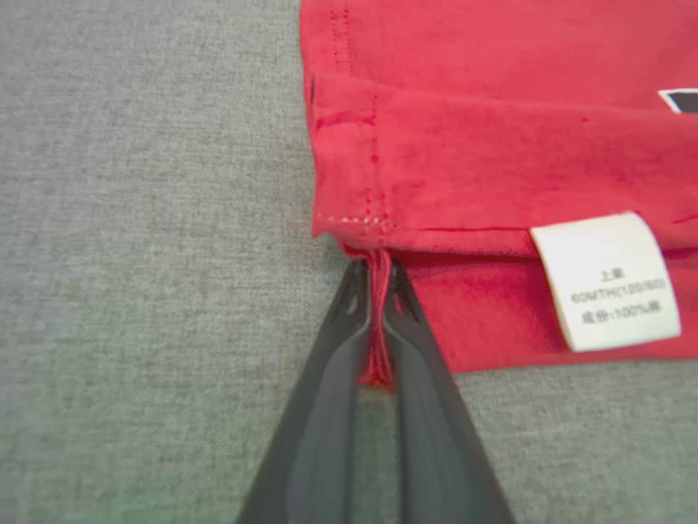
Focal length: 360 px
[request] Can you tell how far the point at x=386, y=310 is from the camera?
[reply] 83 mm
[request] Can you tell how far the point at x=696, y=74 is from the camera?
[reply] 134 mm
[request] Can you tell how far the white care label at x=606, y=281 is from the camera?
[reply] 79 mm
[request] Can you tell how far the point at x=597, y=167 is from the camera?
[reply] 100 mm
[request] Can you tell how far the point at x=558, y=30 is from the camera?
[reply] 136 mm
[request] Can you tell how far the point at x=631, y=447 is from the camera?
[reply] 82 mm
